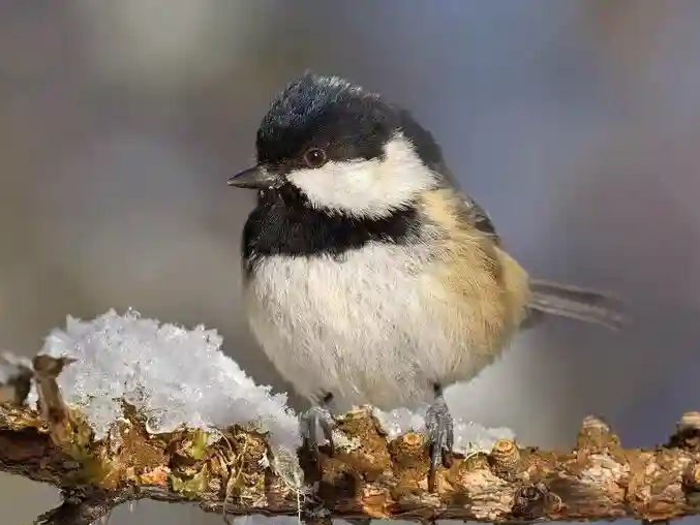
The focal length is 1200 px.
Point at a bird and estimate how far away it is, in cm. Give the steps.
Pixel: (379, 264)
Opposite edges: (271, 102), (451, 462)
Size in the image = sqrt((451 - 271)^2 + (462 - 102)^2) = 402 px
True size ≈ 7.6 cm
Distance from the camera = focal length * true size / size in the image = 1200 * 7.6 / 402 = 22.7 cm
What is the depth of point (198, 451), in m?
0.18
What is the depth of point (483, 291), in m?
0.24
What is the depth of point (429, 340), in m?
0.23
